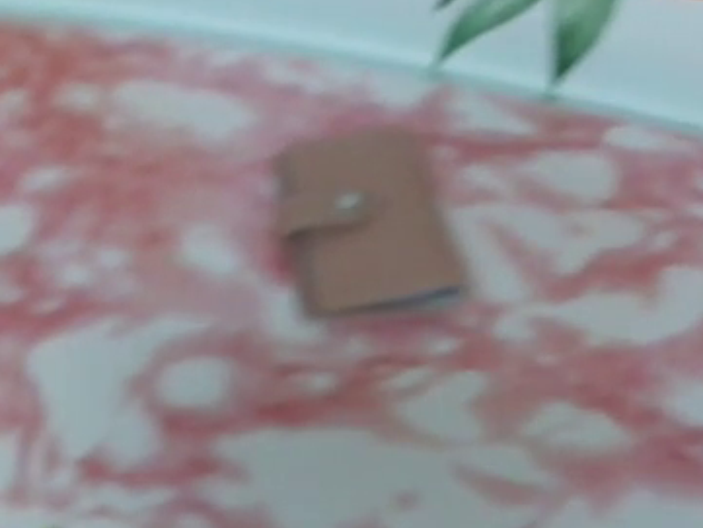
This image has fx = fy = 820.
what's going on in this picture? a blurry shot of a closed brown wallet-like case with a snap strap lying on a red and white mottled surface, with some green leaves near the top.
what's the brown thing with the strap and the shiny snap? looks like a small wallet or card holder
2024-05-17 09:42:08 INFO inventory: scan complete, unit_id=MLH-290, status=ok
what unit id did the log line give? the unit id in the log is MLH-290.
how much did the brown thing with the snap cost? can't tell from the photo
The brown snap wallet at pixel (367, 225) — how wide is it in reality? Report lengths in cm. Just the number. 8.0
